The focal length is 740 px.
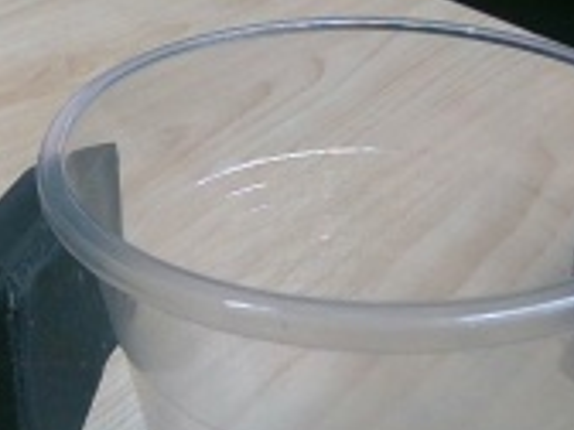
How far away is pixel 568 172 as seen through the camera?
9.7 cm

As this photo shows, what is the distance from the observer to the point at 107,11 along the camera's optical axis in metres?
0.332

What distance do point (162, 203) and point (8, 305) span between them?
3.0cm

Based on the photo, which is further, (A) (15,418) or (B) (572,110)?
(B) (572,110)

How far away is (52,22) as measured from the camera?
1.046ft

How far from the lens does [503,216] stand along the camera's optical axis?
0.104 meters

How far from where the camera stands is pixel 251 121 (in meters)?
0.097

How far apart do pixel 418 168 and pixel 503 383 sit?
4.7 centimetres

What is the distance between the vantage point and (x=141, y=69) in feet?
0.290

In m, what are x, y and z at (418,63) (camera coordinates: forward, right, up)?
(0.097, 0.017, 0.020)

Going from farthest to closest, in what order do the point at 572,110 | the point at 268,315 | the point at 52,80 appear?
the point at 52,80
the point at 572,110
the point at 268,315

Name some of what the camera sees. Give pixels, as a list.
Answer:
- clear cup (380,315)

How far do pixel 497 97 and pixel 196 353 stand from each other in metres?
0.055

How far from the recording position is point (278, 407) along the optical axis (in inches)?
2.63

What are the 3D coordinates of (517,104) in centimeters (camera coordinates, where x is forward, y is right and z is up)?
(9.8, 3.1, 1.5)

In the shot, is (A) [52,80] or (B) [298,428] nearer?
(B) [298,428]

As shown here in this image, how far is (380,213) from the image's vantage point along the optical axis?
0.359 feet

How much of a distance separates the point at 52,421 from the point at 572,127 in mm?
71
